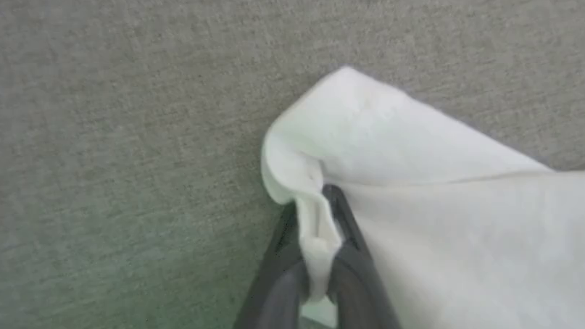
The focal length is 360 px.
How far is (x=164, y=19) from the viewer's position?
94 mm

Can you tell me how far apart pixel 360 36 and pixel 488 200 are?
2.50 inches

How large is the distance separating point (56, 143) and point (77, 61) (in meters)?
0.02

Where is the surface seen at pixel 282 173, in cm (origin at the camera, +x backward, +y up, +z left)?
(-9.7, -0.2, 0.3)

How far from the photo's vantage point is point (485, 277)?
10.7cm

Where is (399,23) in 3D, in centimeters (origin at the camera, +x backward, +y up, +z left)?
(-10.2, 4.1, -3.1)

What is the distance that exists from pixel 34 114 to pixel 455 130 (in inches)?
4.50

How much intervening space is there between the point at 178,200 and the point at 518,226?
0.10 m

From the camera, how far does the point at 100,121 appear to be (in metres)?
0.09

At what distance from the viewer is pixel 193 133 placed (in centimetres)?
9.4

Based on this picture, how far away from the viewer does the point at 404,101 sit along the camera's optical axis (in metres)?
0.10

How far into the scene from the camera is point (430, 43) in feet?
0.34

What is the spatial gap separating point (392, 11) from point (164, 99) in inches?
2.67

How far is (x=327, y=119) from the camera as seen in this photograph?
10.0cm

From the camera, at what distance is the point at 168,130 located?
0.305 feet

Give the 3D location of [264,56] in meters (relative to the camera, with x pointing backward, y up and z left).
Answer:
(-0.097, 0.029, 0.007)

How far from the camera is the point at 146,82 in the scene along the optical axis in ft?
0.30
